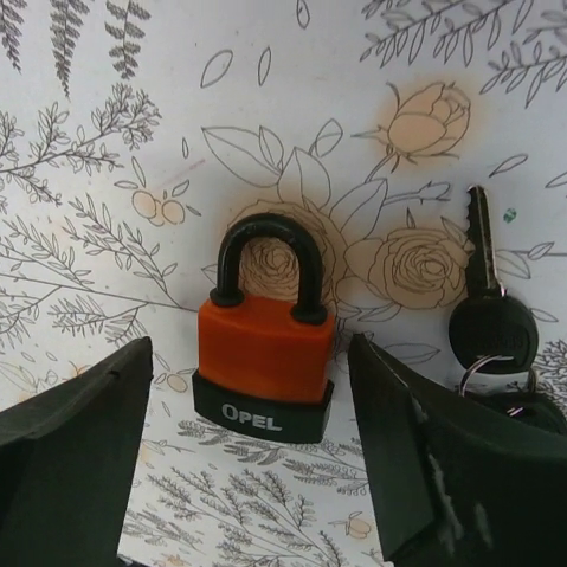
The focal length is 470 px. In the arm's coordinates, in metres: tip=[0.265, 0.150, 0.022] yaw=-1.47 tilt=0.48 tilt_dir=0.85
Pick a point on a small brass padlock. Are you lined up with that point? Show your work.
Small brass padlock: pixel (262, 385)
Going straight down, the gripper lands at: (251, 349)
Offset right in the image ≈ 0.006 m
Offset up in the image ≈ -0.006 m
Image right, in the arm's axes = (cos(yaw), sin(yaw)) = (cos(-1.47), sin(-1.47)) = (0.101, -0.995)
Image up, in the arm's axes = (-sin(yaw), cos(yaw)) = (0.995, 0.101)
Move = offset right * image right + offset up * image up = 0.006 * (0.101, -0.995) + (-0.006) * (0.995, 0.101) = (-0.005, -0.007) m
Target = tip + move = (0.265, 0.150) + (-0.005, -0.007) = (0.260, 0.143) m
Distance to move = sqrt((-0.005)^2 + (-0.007)^2) = 0.009 m
Lined up (within 0.02 m)? 0.009 < 0.02, so yes
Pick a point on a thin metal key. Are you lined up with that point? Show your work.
Thin metal key: pixel (490, 324)
Going straight down, the gripper lands at: (251, 349)
Offset right in the image ≈ 0.067 m
Offset up in the image ≈ 0.019 m
Image right, in the arm's axes = (cos(yaw), sin(yaw)) = (cos(-1.47), sin(-1.47)) = (0.101, -0.995)
Image up, in the arm's axes = (-sin(yaw), cos(yaw)) = (0.995, 0.101)
Move = offset right * image right + offset up * image up = 0.067 * (0.101, -0.995) + 0.019 * (0.995, 0.101) = (0.026, -0.065) m
Target = tip + move = (0.265, 0.150) + (0.026, -0.065) = (0.291, 0.085) m
Distance to move = sqrt(0.026^2 + (-0.065)^2) = 0.070 m
Lined up (within 0.02 m)? 0.070 >= 0.02, so no
